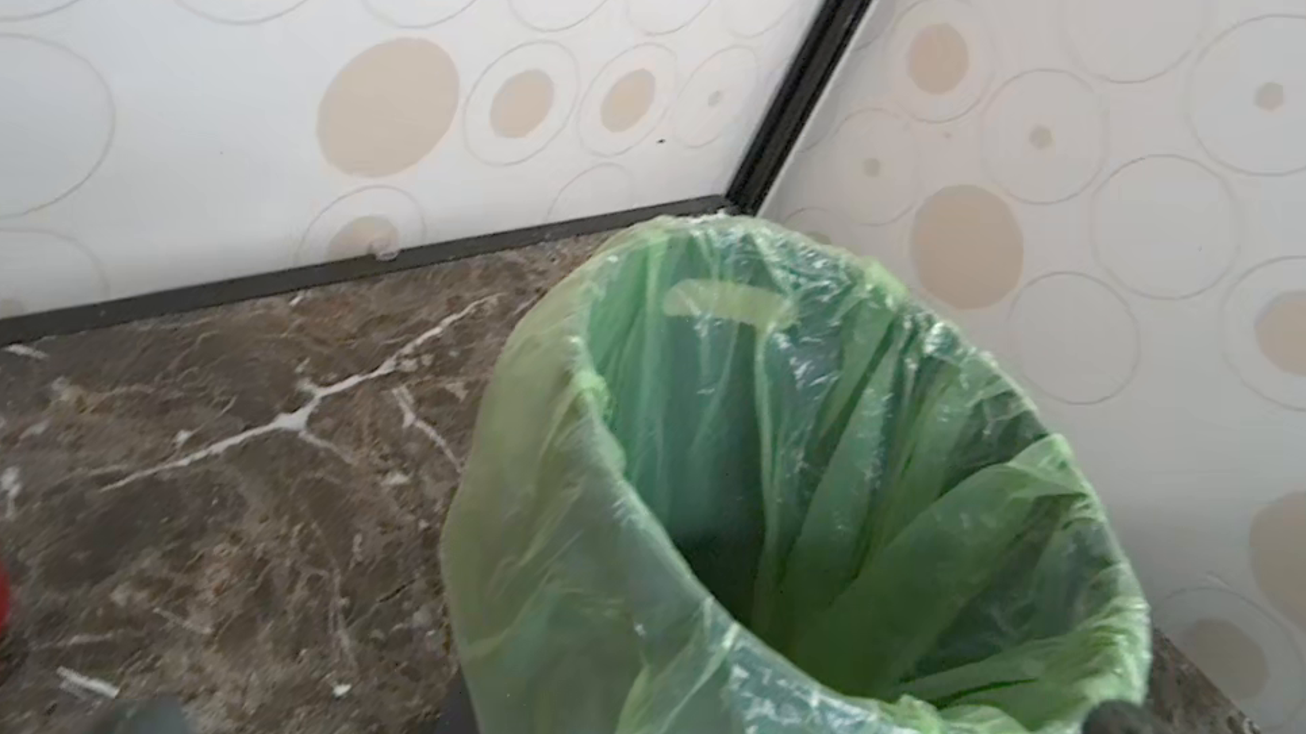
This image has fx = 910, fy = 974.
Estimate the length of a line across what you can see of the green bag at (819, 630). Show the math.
True size ≈ 20.7 cm
Edge pixels: (453, 630), (1149, 630)
Size in the image = 1149 - 453 = 696 px
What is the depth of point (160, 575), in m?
0.425
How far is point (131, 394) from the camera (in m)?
0.491
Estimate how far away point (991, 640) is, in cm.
33.0
